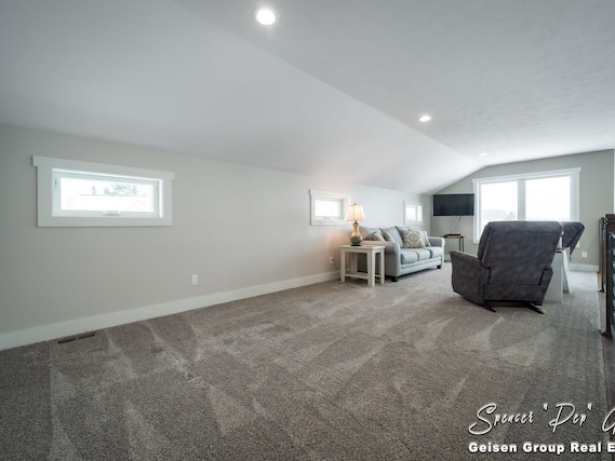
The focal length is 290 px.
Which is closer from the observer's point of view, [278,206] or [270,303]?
[270,303]

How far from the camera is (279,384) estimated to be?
183 centimetres

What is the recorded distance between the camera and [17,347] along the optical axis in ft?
8.25

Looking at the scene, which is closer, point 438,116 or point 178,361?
point 178,361

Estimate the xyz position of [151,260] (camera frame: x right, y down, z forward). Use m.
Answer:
(-1.74, 0.34, 3.27)

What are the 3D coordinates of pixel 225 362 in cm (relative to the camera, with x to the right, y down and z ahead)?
(-60, 98, 215)

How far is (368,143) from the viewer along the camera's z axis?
452 cm

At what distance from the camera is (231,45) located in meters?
2.34

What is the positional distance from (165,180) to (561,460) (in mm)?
3822

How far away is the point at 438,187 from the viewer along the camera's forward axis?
25.6 ft

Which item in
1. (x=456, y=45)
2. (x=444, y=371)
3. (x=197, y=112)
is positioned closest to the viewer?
(x=444, y=371)

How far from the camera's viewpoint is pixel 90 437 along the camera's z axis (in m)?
1.41

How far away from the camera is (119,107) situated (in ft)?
8.65

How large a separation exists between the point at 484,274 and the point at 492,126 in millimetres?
2498

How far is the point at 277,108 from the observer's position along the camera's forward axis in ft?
10.5

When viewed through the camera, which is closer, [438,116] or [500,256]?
[500,256]

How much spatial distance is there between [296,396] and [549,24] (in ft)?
10.3

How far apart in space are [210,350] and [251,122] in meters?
2.42

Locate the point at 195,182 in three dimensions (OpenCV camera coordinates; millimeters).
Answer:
(-1388, -591, 3611)

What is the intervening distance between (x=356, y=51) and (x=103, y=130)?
2.48 meters

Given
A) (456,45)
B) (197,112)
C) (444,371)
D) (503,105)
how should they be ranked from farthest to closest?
(503,105) > (197,112) > (456,45) > (444,371)

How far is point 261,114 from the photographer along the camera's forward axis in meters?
3.24

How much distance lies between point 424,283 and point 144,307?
406cm
